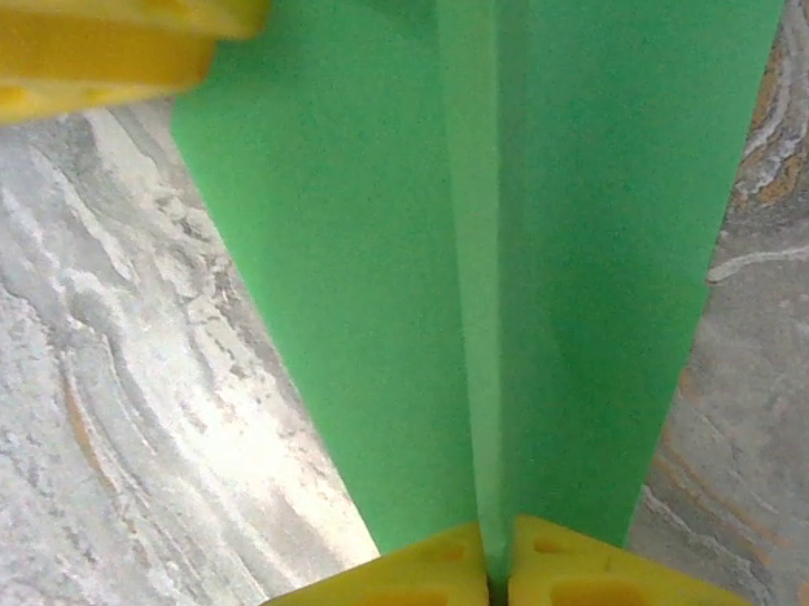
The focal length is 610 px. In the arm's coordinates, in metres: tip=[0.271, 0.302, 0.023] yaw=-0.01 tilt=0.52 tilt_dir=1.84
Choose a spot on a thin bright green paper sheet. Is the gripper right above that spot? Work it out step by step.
Thin bright green paper sheet: at (463, 172)
Where the gripper would land: (506, 535)
Offset right in the picture ~ -0.006 m
Offset up in the picture ~ 0.059 m
Picture right, in the arm's axes = (cos(yaw), sin(yaw)) = (cos(-0.01), sin(-0.01)) = (1.000, -0.010)
Picture up, in the arm's axes = (-sin(yaw), cos(yaw)) = (0.010, 1.000)
Move = offset right * picture right + offset up * picture up = -0.006 * (1.000, -0.010) + 0.059 * (0.010, 1.000) = (-0.005, 0.059) m
Goal = tip + move = (0.271, 0.302) + (-0.005, 0.059) = (0.266, 0.361) m
Length of the move = sqrt((-0.005)**2 + 0.059**2) = 0.059 m
Lined up (within 0.02 m)? 0.059 >= 0.02, so no
